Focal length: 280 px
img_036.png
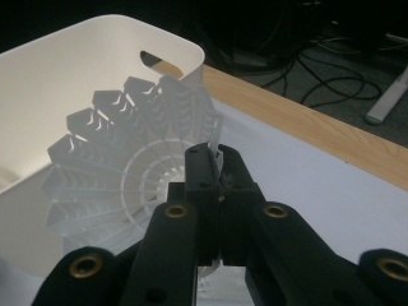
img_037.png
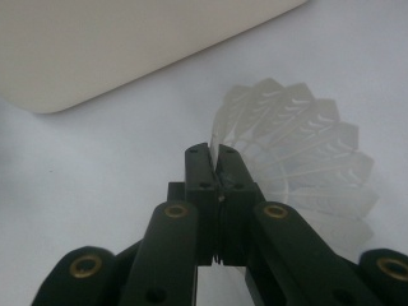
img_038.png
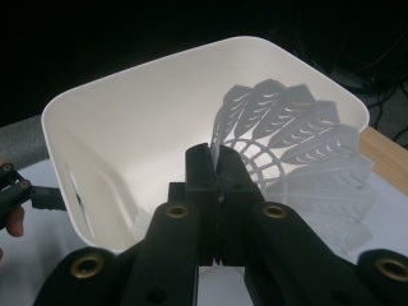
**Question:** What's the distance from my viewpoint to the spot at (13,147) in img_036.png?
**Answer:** 331 mm

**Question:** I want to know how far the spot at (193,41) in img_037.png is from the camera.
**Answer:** 174 mm

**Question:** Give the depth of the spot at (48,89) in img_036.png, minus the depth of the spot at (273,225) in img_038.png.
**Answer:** 267 mm

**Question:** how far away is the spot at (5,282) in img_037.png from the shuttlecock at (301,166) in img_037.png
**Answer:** 177 mm

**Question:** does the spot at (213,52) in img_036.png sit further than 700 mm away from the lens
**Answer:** yep

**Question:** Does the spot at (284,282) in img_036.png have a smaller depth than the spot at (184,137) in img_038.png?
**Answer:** yep

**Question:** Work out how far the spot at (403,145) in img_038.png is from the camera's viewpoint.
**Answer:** 1290 mm

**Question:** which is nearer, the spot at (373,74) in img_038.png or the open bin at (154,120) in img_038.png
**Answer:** the open bin at (154,120) in img_038.png

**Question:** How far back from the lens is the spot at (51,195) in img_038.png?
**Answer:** 222 mm

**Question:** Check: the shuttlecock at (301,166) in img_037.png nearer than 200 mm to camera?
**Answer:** yep

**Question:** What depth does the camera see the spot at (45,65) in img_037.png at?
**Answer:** 133 mm

